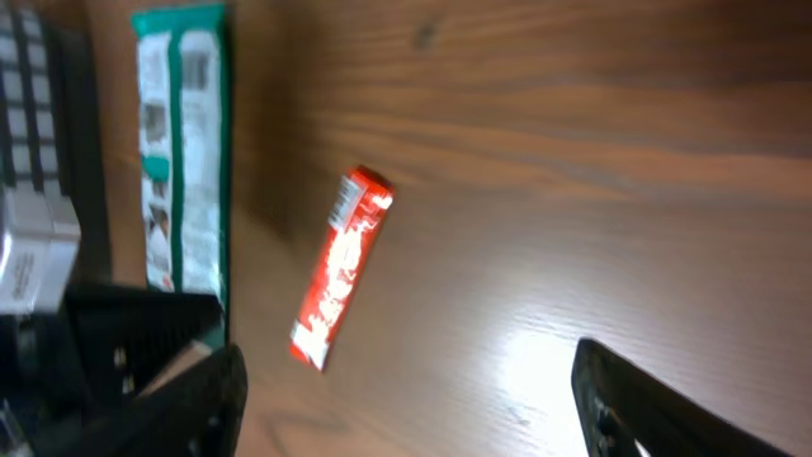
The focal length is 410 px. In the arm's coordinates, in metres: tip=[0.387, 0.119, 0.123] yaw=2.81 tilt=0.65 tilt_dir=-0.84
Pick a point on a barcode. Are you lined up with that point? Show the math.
Barcode: pixel (350, 191)
Spot straight below the gripper: (552, 270)
Offset right in the image ~ -0.128 m
Offset up in the image ~ 0.036 m
Image right, in the arm's axes = (cos(yaw), sin(yaw)) = (cos(2.81), sin(2.81)) = (-0.946, 0.326)
Image up, in the arm's axes = (-sin(yaw), cos(yaw)) = (-0.326, -0.946)
Move = offset right * image right + offset up * image up = -0.128 * (-0.946, 0.326) + 0.036 * (-0.326, -0.946) = (0.109, -0.076) m
New position = tip + move = (0.387, 0.119) + (0.109, -0.076) = (0.496, 0.043) m
Distance to move = sqrt(0.109**2 + (-0.076)**2) = 0.133 m
Lined up (within 0.02 m)? 0.133 >= 0.02, so no
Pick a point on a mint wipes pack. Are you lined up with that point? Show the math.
Mint wipes pack: pixel (184, 131)
Spot straight below the gripper: (552, 270)
Offset right in the image ~ -0.307 m
Offset up in the image ~ 0.084 m
Image right, in the arm's axes = (cos(yaw), sin(yaw)) = (cos(2.81), sin(2.81)) = (-0.946, 0.326)
Image up, in the arm's axes = (-sin(yaw), cos(yaw)) = (-0.326, -0.946)
Move = offset right * image right + offset up * image up = -0.307 * (-0.946, 0.326) + 0.084 * (-0.326, -0.946) = (0.263, -0.180) m
New position = tip + move = (0.387, 0.119) + (0.263, -0.180) = (0.650, -0.061) m
Distance to move = sqrt(0.263**2 + (-0.180)**2) = 0.319 m
Lined up (within 0.02 m)? 0.319 >= 0.02, so no
